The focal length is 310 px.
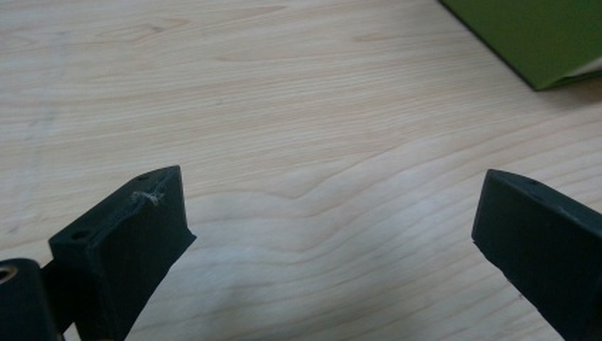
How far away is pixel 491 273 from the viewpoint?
0.122 m

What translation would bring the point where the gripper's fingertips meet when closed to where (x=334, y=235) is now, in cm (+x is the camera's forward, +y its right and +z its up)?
(1.9, 0.5, -2.0)

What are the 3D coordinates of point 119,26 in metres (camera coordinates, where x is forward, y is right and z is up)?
(0.220, -0.130, 0.104)

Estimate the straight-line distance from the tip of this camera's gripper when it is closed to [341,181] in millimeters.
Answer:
36

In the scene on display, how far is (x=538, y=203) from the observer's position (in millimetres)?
66

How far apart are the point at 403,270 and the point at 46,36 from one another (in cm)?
27.3

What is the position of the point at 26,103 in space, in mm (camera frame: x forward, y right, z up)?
(177, -159, 39)

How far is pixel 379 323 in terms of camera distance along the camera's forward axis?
0.113m

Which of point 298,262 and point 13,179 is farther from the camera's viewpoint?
point 13,179

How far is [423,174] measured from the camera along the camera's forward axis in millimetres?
150

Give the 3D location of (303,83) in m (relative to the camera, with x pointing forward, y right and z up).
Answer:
(0.186, 0.001, 0.053)

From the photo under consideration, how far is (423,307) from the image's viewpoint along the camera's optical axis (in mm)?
116

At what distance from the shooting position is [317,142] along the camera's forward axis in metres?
0.161

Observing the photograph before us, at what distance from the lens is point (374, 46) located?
205 millimetres

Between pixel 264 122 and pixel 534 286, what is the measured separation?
0.440ft

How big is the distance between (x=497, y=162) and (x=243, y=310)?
0.450ft

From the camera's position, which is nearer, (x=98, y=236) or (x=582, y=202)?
(x=98, y=236)

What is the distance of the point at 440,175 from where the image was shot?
149 millimetres

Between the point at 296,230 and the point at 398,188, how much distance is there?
52 millimetres

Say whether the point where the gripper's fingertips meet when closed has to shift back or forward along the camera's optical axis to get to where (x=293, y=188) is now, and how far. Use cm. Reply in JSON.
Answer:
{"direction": "forward", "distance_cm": 3.2}

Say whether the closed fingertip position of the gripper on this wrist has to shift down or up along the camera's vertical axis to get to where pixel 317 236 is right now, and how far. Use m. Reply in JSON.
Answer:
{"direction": "down", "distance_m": 0.021}

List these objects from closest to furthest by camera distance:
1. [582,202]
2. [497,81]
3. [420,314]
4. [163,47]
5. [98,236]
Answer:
[98,236] < [420,314] < [582,202] < [497,81] < [163,47]

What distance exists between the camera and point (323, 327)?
0.113 metres

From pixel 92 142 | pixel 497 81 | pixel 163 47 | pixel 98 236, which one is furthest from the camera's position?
pixel 163 47

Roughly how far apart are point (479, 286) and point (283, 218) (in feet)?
0.273

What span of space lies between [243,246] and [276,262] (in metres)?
0.016

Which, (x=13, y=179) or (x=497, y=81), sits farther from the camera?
(x=497, y=81)
